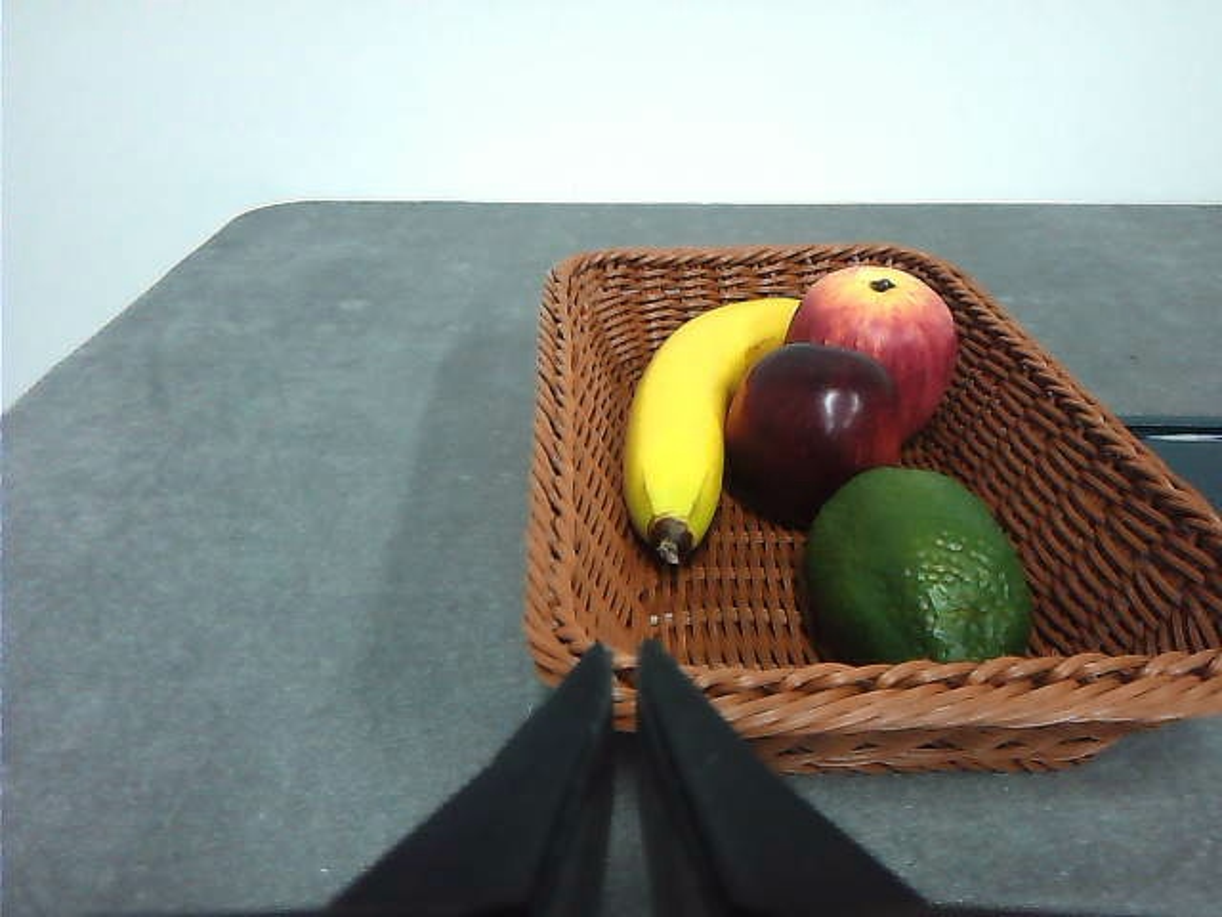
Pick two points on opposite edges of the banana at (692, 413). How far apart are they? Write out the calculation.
True size ≈ 3.8 cm
Edge pixels: (636, 391), (725, 427)
Apparent size = sqrt((725 - 636)^2 + (427 - 391)^2) = 96 px
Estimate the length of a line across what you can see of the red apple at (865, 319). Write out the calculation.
True size ≈ 6.6 cm
Edge pixels: (823, 279), (941, 393)
Apparent size = sqrt((941 - 823)^2 + (393 - 279)^2) = 164 px
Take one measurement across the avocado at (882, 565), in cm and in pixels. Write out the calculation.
True size ≈ 6.1 cm
Edge pixels: (802, 567), (1020, 562)
Apparent size = sqrt((1020 - 802)^2 + (567 - 562)^2) = 218 px
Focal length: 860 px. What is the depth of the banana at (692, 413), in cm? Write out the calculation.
Depth = focal length * true size / apparent size = 860 * 3.8 / 96 = 34.0 cm
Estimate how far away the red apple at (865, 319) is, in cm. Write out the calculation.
Depth = focal length * true size / apparent size = 860 * 6.6 / 164 = 34.6 cm
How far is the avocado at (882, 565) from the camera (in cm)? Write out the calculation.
Depth = focal length * true size / apparent size = 860 * 6.1 / 218 = 24.1 cm
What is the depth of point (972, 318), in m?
0.376
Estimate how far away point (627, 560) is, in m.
0.287
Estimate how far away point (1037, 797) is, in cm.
24.1
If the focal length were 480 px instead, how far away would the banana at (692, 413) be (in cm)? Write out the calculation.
Depth = focal length * true size / apparent size = 480 * 3.8 / 96 = 19.0 cm
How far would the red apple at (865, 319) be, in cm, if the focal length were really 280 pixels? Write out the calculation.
Depth = focal length * true size / apparent size = 280 * 6.6 / 164 = 11.3 cm
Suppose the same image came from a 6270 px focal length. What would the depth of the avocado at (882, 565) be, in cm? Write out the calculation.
Depth = focal length * true size / apparent size = 6270 * 6.1 / 218 = 175.4 cm
